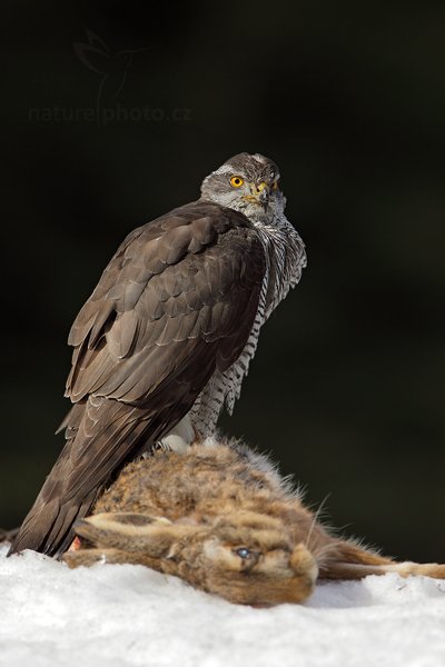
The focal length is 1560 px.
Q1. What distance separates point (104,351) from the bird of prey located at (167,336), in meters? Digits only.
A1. 0.07

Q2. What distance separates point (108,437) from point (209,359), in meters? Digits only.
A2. 0.17

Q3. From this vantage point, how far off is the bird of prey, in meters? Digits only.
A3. 1.66

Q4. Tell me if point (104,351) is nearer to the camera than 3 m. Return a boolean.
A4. True

